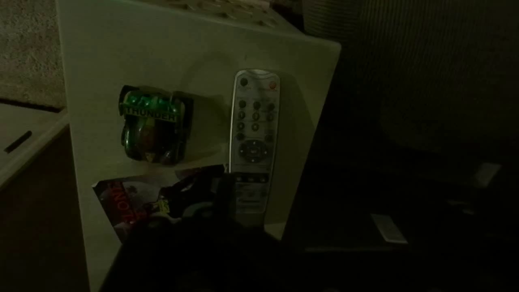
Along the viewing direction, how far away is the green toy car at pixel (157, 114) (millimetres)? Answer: 264
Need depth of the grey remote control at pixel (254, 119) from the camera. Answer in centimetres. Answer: 28.9
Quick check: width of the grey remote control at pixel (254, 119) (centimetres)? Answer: 4.5
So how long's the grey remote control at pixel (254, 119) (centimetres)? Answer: 14.9
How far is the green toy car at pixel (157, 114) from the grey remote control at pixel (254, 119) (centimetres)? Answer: 8.9
